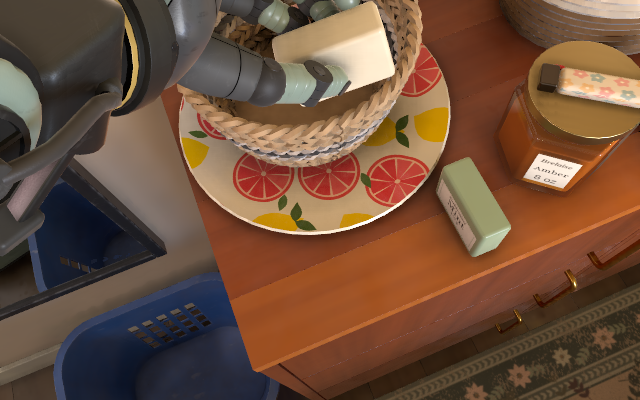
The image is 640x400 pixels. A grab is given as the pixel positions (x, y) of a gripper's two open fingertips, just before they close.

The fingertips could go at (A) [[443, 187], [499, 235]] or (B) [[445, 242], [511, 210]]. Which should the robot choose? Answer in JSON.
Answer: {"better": "B", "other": "too_narrow"}

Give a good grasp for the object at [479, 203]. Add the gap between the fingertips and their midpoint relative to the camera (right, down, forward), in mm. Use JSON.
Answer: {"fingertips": [[444, 233], [496, 189]], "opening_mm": 65, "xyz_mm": [136, 10, 477]}

